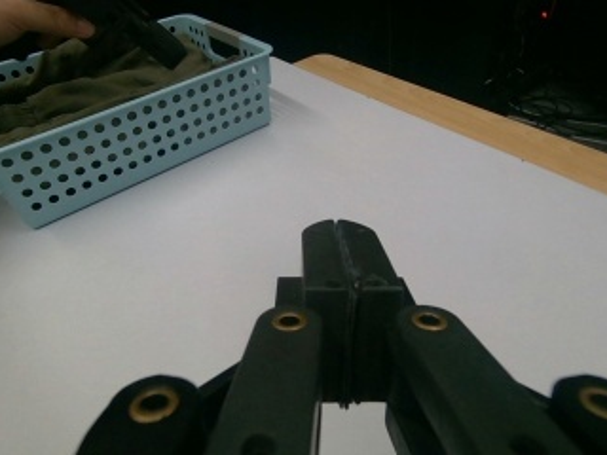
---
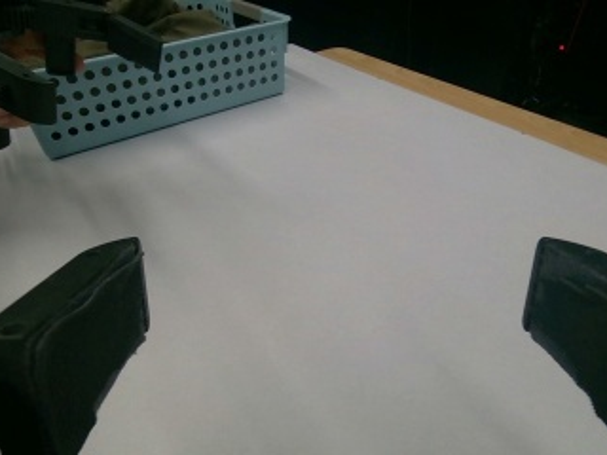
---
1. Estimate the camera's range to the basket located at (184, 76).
~41.6 cm.
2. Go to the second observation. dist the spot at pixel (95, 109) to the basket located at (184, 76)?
~9.1 cm.
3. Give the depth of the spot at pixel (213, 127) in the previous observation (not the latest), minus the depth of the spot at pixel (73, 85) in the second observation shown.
7.1 cm.
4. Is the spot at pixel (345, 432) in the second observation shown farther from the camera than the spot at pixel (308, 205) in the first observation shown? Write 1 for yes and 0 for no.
0
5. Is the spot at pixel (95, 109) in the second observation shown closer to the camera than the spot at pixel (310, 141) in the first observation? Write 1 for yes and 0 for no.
1
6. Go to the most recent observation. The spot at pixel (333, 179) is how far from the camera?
~35.5 cm.
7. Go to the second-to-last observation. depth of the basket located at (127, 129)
~36.9 cm.
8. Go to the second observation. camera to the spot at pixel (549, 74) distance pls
~177.3 cm.
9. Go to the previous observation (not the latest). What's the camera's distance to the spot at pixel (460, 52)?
~150.0 cm.
